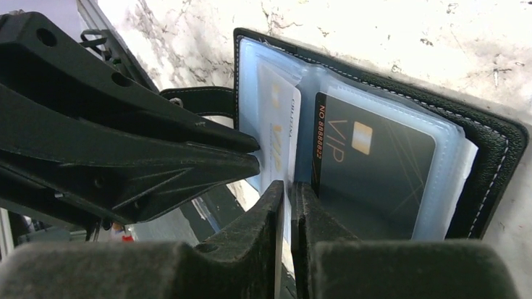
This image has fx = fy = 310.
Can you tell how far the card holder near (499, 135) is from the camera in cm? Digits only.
9.0

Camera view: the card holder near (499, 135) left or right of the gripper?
right

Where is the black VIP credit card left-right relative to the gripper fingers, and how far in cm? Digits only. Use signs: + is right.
3.3

